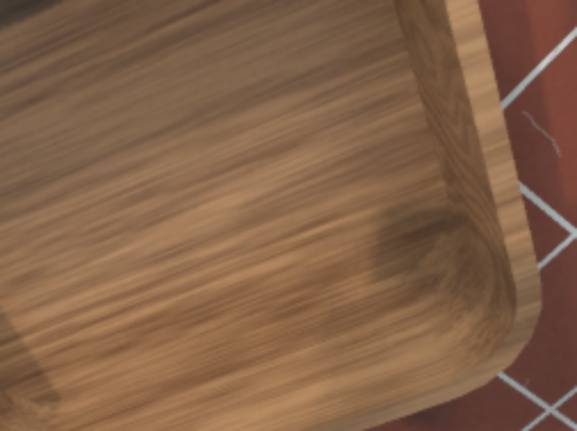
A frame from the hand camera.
### what depth is the bin at (x=131, y=172) at
Answer in a sentence.
In this image, the depth of the bin at (x=131, y=172) is roughly 8.5 inches.

### Length of the straight line joining the spot at pixel (x=69, y=238) and the bin at (x=131, y=172)? Answer in a sentence.
From the spot at pixel (x=69, y=238) to the bin at (x=131, y=172) it is 1.0 inches.

### How much distance lies between the spot at pixel (x=420, y=85) and the spot at pixel (x=546, y=270), point to point? Answer in a sentence.
Taking depth into account, the spot at pixel (x=420, y=85) and the spot at pixel (x=546, y=270) are 3.0 inches apart.

### Where along the depth axis is the spot at pixel (x=69, y=238), counting from the camera? Answer in a sentence.
The camera sees the spot at pixel (x=69, y=238) at a depth of 8.7 inches.

